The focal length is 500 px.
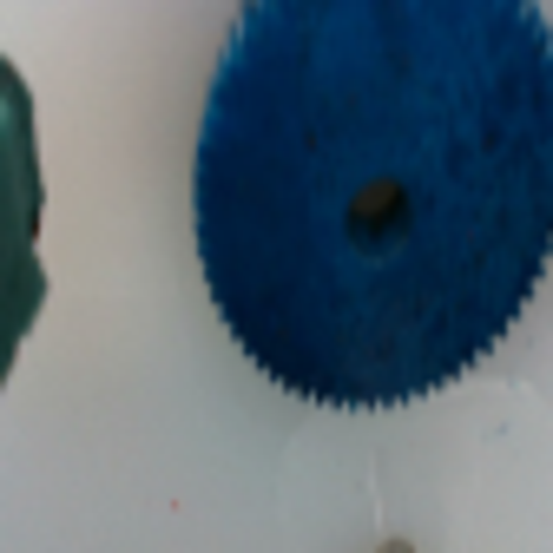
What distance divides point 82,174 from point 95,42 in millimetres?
57

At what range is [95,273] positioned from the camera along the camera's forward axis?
8.94 inches

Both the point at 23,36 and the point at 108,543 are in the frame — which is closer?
the point at 23,36

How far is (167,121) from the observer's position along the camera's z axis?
20.2 cm

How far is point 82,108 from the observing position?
0.20 m

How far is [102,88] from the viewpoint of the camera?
0.20m

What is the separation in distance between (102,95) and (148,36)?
0.03 m

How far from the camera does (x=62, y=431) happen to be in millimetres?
251

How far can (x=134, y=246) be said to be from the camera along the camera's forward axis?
22.1 centimetres

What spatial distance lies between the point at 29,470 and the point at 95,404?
7.4cm

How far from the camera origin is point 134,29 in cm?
19.0

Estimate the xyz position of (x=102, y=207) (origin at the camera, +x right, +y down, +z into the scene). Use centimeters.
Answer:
(-7.9, -3.1, 21.4)

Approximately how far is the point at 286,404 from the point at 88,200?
0.438ft

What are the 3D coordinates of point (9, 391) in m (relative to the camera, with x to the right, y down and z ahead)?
(-0.147, 0.062, 0.249)

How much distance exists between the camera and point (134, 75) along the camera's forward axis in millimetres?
195
